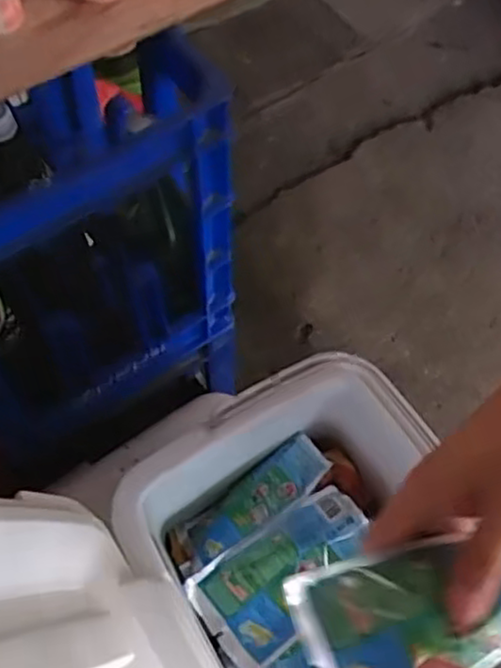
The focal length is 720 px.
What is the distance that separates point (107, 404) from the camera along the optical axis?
2.676 ft

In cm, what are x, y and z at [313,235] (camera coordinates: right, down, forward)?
(12.0, -18.8, 136.6)

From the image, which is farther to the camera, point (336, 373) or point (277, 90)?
point (277, 90)

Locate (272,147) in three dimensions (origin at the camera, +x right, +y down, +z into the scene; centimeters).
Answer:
(4.5, -37.7, 144.4)

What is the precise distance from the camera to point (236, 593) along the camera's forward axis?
514mm

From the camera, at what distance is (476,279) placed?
133.5cm

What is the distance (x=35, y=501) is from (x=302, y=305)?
94.4 cm

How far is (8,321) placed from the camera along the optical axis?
62.6 cm

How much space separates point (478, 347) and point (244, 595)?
2.857ft

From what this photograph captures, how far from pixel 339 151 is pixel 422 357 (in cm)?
49.2

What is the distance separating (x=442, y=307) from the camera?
1.295 m

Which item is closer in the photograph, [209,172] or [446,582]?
[446,582]

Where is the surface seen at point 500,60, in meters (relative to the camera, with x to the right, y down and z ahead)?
(0.571, -0.625, 1.610)

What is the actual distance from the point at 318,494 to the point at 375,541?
15.8 centimetres

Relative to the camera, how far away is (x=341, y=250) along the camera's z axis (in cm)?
135.7

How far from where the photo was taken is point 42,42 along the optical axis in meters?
0.557

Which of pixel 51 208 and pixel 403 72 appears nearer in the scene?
pixel 51 208

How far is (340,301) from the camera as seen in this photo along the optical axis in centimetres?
129.4

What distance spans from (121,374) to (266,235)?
632 mm

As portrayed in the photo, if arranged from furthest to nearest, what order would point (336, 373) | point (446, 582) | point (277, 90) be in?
point (277, 90), point (336, 373), point (446, 582)

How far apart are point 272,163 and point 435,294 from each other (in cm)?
41.6

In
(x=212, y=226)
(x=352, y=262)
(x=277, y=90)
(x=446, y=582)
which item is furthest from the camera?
(x=277, y=90)

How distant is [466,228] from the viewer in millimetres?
1403
